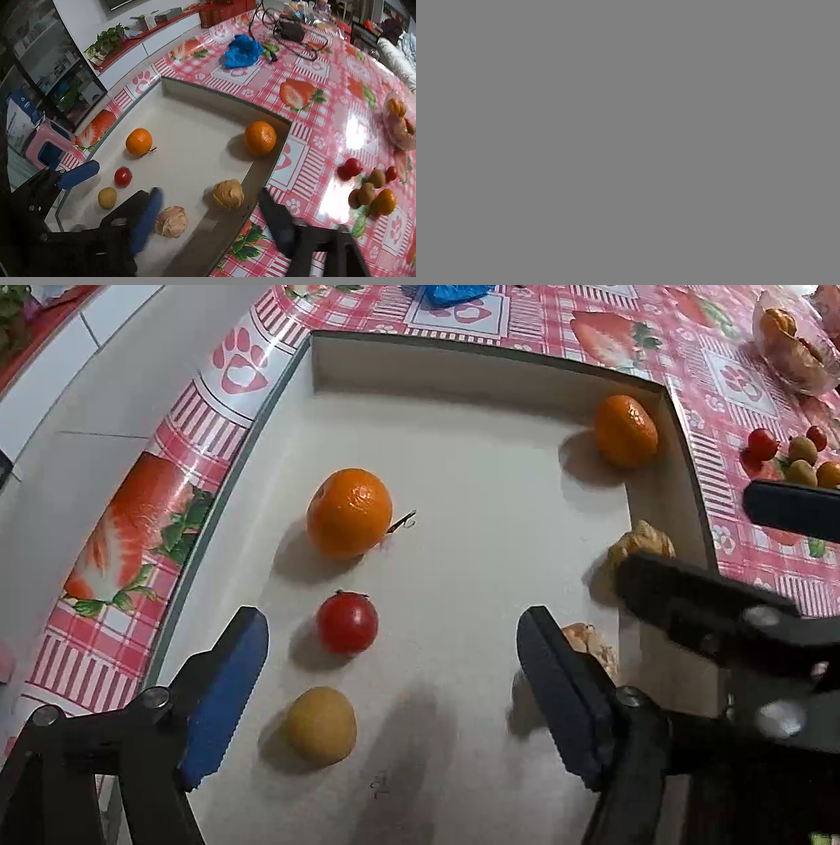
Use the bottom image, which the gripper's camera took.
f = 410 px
What is the distance between the camera and the yellow fruit at (319,722)? Use a full sentence.

Relative to the camera, the yellow fruit at (319,722) sits at a depth of 0.117 meters.

Calculate the distance from the red tomato at (346,623) to the shallow white tray at (469,364). Use a full sentence.

Taking depth into account, the red tomato at (346,623) and the shallow white tray at (469,364) are 0.149 meters apart.

Find which of the shallow white tray at (469,364) and the red tomato at (346,623) lies farther from the camera. Use a full sentence.

Between the shallow white tray at (469,364) and the red tomato at (346,623), the more distant from the lens is the shallow white tray.

gripper aperture needed for the red tomato at (346,623)? Use a full sentence.

The red tomato at (346,623) measures 0.023 meters across.

